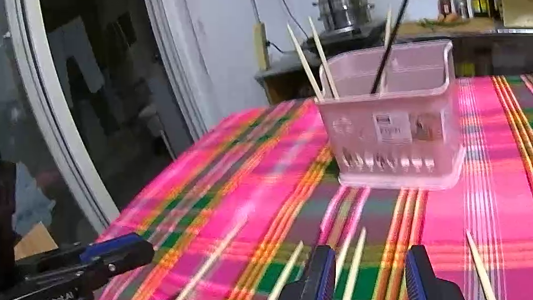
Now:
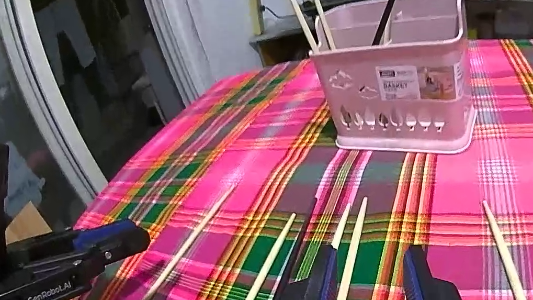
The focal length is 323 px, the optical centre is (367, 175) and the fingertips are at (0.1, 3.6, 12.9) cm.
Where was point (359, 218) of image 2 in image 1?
[359, 246]
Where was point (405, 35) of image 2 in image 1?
[399, 85]
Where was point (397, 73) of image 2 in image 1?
[392, 119]
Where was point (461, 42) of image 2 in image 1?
[448, 91]
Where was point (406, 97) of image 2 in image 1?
[400, 140]
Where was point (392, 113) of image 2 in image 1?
[388, 155]
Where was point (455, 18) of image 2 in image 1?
[442, 69]
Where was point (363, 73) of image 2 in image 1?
[362, 119]
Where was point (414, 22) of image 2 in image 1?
[407, 72]
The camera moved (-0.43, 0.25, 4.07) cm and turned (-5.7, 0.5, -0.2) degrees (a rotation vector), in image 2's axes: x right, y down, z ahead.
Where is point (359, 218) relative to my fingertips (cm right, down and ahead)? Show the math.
Match in image 1: (359, 246)
Lens distortion: small
With the camera's turn undone = (359, 246) rotated by (5.7, -0.5, 0.2) degrees = (356, 213)
Parallax in y = 213 - 218 = -5 px, too small to triangulate
Depth: about 25.4 cm
Right of the camera = (x - centre x) * depth / focal length = (359 - 367) * 25.4 / 323 = -0.6 cm
Down from the camera = (y - centre y) * depth / focal length = (218 - 175) * 25.4 / 323 = 3.4 cm
Offset = (right, down, depth) - fingertips = (-0.6, 3.4, 25.4) - (0.1, 3.6, 12.9) = (-0.7, -0.2, 12.5) cm
Is that point where the fingertips would close? no
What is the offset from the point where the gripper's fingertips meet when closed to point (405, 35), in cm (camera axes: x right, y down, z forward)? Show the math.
Match in image 1: (399, 85)
Lens distortion: too large to triangulate
Depth: about 29.0 cm
Right of the camera: about 3.6 cm
Down from the camera: about -13.4 cm
Offset = (right, down, depth) - fingertips = (3.6, -13.4, 29.0) - (0.1, 3.6, 12.9) = (3.5, -17.0, 16.1) cm
Is that point where the fingertips would close? no
